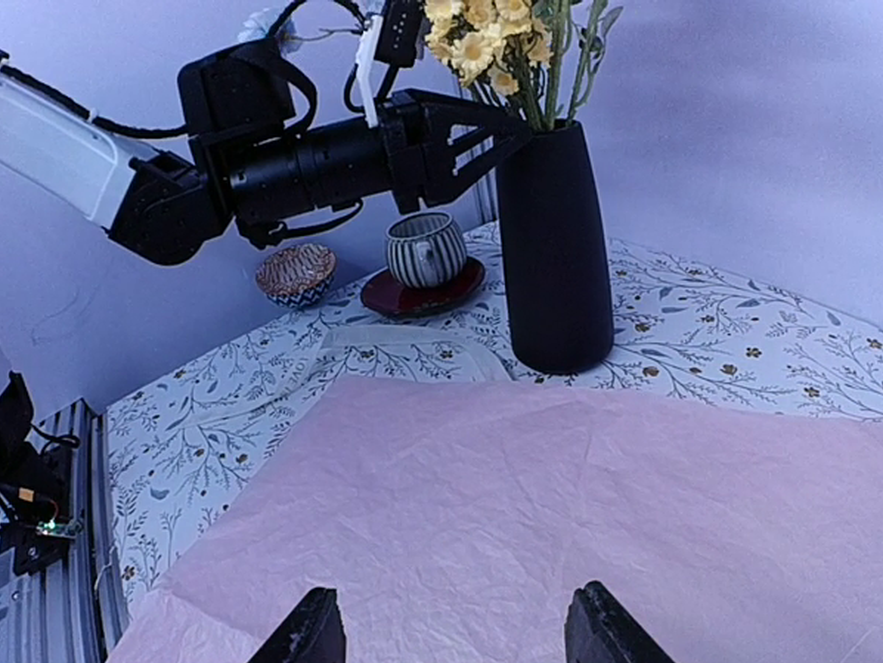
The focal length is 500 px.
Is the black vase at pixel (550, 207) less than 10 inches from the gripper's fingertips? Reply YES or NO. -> NO
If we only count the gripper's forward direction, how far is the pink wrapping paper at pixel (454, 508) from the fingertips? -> 8 inches
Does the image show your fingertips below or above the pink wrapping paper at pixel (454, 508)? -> below
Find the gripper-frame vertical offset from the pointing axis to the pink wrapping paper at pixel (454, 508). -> down: 6 inches
